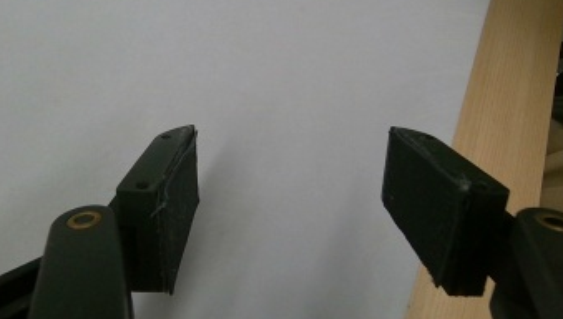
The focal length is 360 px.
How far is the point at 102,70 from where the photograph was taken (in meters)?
0.141

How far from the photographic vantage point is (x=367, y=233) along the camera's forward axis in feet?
0.533

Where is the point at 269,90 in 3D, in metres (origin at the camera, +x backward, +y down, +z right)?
(-0.164, -0.032, -0.006)

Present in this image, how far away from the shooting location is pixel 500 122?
22.9cm

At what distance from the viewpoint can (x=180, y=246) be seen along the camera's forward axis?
8.7 cm

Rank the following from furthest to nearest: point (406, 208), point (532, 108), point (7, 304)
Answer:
point (532, 108)
point (406, 208)
point (7, 304)

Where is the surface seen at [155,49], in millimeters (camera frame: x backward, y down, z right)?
(-151, -48, -55)

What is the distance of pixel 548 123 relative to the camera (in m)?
0.242

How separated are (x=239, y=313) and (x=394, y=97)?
0.126m

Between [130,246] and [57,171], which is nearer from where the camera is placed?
[130,246]

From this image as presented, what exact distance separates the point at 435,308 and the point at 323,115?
0.105 m

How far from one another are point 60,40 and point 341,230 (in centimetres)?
14.1

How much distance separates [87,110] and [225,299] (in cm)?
9.1

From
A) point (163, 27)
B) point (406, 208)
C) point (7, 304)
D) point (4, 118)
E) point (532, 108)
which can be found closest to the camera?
point (7, 304)

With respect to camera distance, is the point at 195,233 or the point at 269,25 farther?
the point at 269,25

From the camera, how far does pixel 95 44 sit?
0.470ft

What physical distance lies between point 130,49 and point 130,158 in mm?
48

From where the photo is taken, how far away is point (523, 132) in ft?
0.763

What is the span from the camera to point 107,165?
13.3cm

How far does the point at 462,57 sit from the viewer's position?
210 mm

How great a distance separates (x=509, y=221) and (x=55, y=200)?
13.6cm

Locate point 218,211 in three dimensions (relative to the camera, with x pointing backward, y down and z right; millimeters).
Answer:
(-143, 21, -25)
